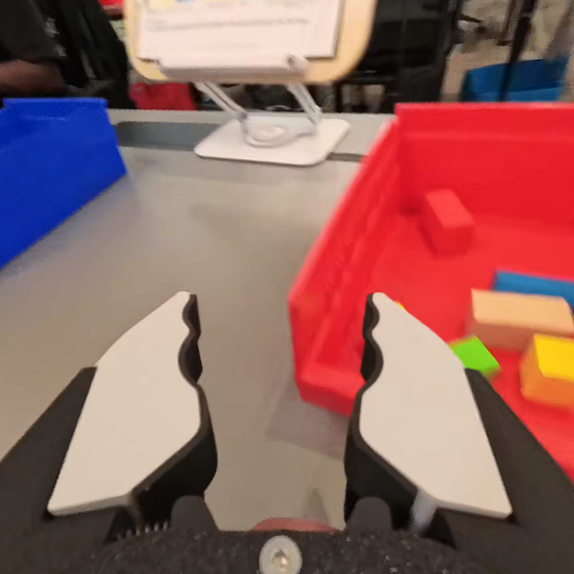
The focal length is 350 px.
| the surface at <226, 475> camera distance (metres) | 0.214 |
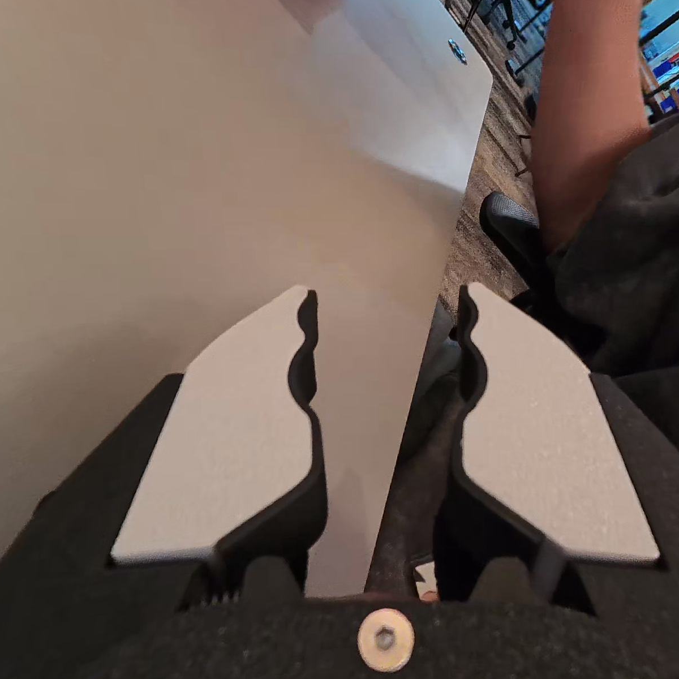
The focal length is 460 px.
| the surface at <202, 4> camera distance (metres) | 0.254 |
